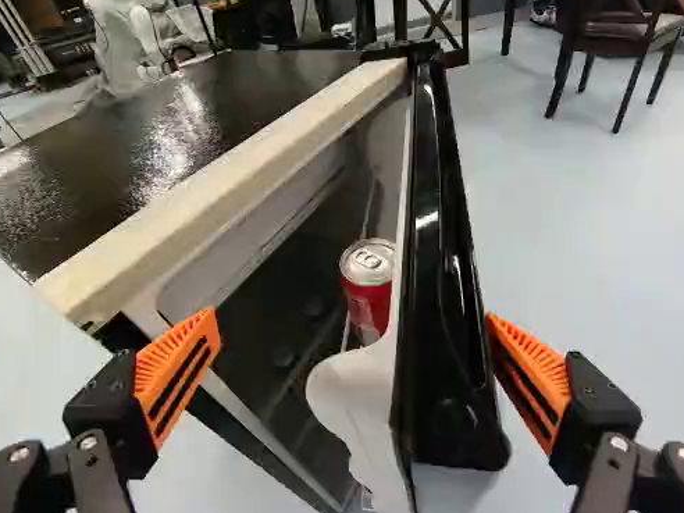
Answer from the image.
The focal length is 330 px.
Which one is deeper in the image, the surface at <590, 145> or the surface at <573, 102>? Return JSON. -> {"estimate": "surface at <573, 102>"}
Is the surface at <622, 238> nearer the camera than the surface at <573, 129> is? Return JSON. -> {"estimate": true}
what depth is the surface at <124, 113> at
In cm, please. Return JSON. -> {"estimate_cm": 43}
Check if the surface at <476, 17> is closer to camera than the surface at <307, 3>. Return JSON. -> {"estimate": false}
